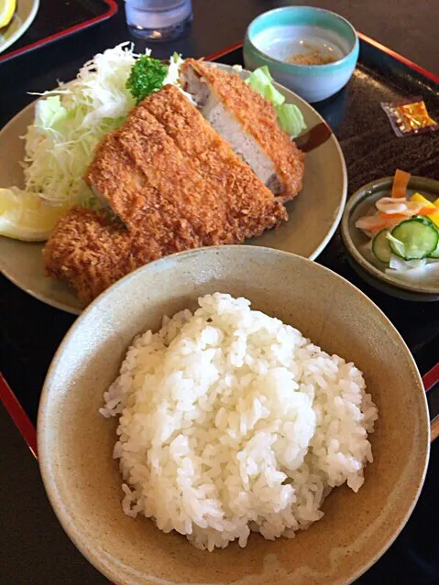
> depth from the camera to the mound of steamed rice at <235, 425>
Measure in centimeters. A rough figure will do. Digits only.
34
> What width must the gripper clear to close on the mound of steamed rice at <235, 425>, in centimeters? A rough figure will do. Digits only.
11
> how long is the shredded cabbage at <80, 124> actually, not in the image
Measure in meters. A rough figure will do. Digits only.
0.10
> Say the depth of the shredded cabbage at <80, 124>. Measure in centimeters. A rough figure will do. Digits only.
47
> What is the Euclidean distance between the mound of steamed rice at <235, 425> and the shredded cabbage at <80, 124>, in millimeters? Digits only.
216
